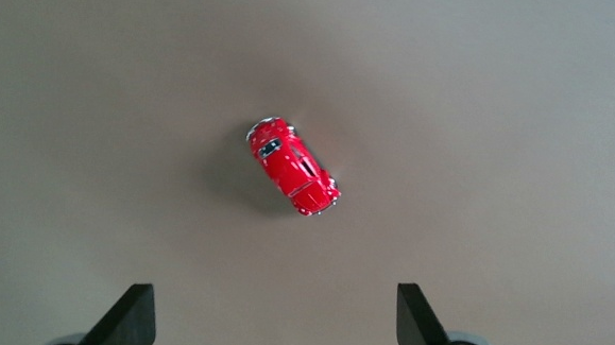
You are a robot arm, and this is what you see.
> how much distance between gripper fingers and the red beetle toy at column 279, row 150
Approximately 22.1 cm.
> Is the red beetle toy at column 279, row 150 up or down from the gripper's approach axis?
Up.
